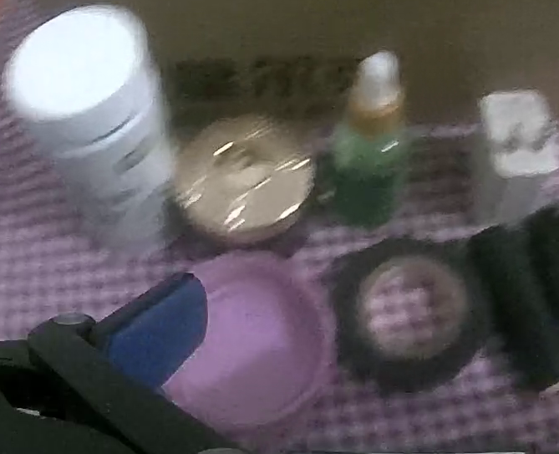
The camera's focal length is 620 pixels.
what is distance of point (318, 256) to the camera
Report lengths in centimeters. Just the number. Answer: 27.2
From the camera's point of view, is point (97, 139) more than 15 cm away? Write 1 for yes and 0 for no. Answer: 1
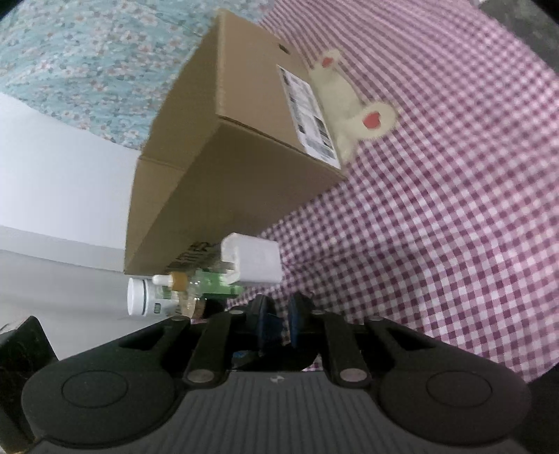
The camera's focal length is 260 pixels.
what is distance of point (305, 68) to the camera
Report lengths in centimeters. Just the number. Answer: 25.3
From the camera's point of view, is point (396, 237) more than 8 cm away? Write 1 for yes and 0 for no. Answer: 1
